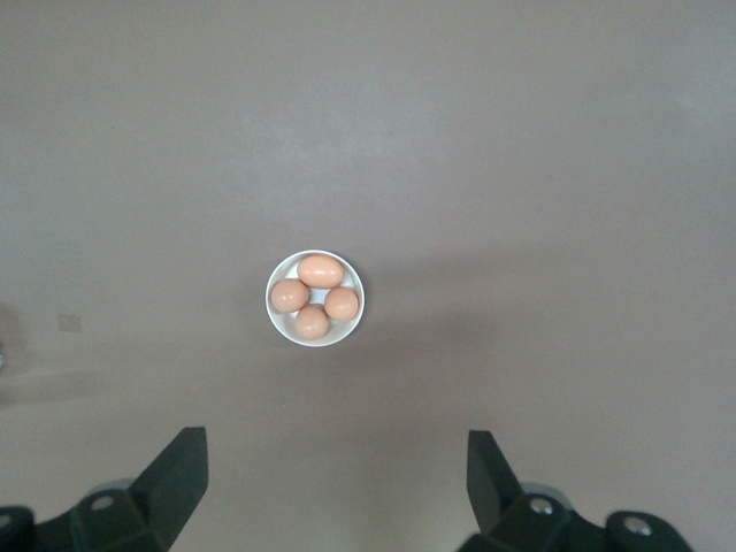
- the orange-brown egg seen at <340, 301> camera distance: 54.1cm
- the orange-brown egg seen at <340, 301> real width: 4.1cm
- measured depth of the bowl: 55.3cm
